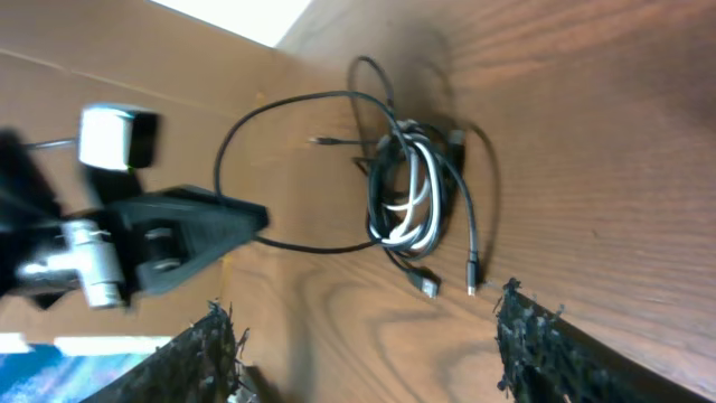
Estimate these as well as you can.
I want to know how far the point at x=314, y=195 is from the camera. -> Approx. 21.3 inches
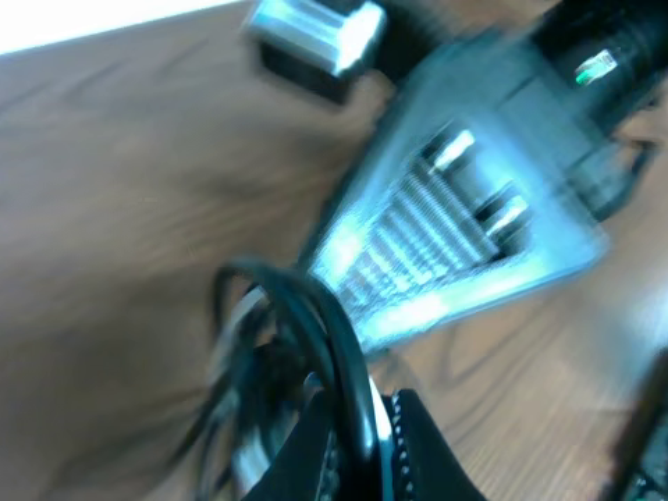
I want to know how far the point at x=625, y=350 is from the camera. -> Approx. 17.5 inches
